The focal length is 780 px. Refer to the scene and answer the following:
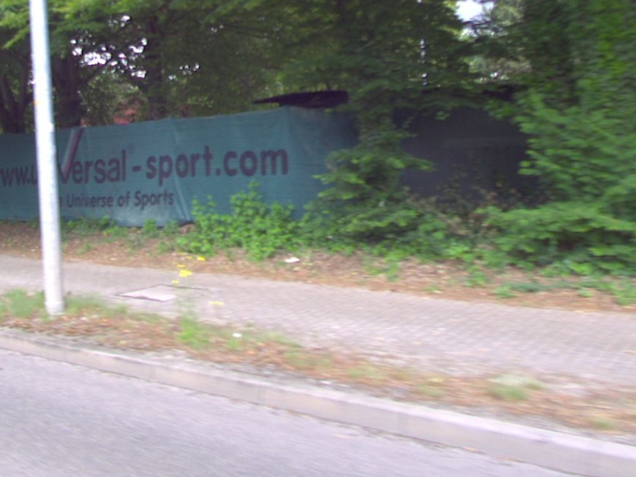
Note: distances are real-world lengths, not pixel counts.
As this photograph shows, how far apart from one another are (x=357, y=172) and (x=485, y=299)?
3220 mm

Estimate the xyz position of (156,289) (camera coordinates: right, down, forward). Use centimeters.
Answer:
(-190, 59, 905)

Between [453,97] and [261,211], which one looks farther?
[261,211]

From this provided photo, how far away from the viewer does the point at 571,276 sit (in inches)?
339

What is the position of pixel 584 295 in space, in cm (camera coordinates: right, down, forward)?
(247, 50, 803)

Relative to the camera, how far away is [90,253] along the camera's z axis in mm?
12217

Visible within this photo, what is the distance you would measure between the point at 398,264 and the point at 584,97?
9.34 feet

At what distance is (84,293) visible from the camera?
8732 mm

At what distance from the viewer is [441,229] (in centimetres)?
1046

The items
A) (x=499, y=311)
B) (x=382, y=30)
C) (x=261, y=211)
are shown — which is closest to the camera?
(x=499, y=311)

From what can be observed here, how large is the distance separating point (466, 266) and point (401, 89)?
2.36 meters

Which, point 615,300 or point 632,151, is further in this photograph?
point 632,151

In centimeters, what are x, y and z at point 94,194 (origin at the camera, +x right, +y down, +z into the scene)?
(-422, -78, 1427)

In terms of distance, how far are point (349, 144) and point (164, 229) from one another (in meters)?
3.59

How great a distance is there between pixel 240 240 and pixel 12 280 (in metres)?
3.31

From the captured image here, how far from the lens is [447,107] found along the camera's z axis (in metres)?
11.9

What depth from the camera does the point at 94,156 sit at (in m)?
14.2

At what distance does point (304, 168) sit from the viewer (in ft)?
38.7

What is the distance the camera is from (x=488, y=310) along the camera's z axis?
766cm

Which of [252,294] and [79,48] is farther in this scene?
[79,48]

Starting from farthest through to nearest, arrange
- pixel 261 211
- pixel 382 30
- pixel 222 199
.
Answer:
pixel 222 199 → pixel 261 211 → pixel 382 30

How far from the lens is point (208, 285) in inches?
369

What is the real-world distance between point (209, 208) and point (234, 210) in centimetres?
45
